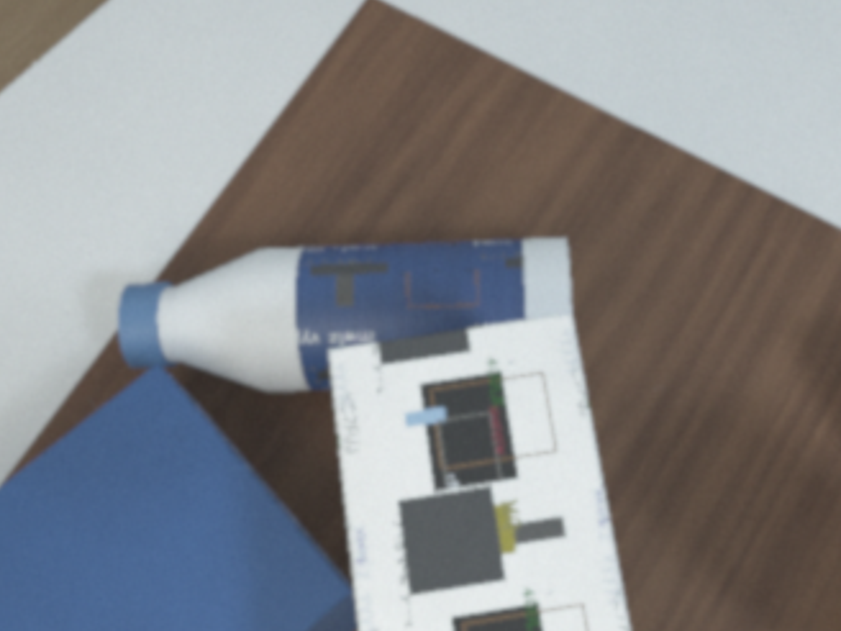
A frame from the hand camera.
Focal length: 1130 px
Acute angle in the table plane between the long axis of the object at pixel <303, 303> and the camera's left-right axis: 0 degrees
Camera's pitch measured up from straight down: 23 degrees
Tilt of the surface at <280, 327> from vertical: 62 degrees
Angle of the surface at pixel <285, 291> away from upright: 89 degrees
